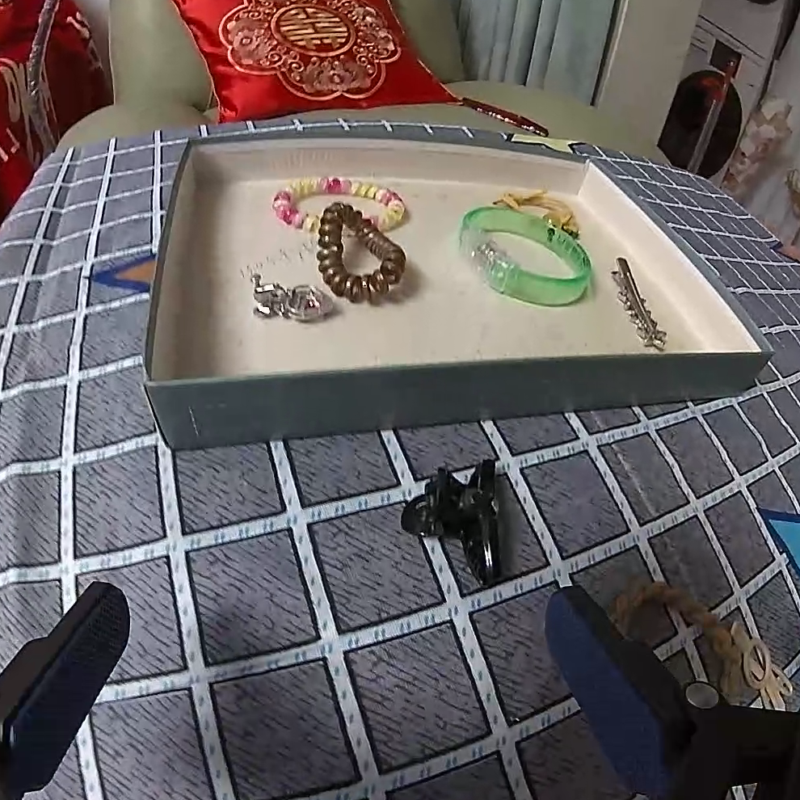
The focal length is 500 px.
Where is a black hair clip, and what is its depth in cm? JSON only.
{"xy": [452, 509], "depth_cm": 14.6}
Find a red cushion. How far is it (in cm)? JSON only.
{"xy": [326, 42], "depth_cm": 63.0}
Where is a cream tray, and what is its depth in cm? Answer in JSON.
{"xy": [407, 337], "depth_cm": 20.2}
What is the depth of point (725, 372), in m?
0.182
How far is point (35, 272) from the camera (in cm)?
22.9
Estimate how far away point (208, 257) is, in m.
0.230
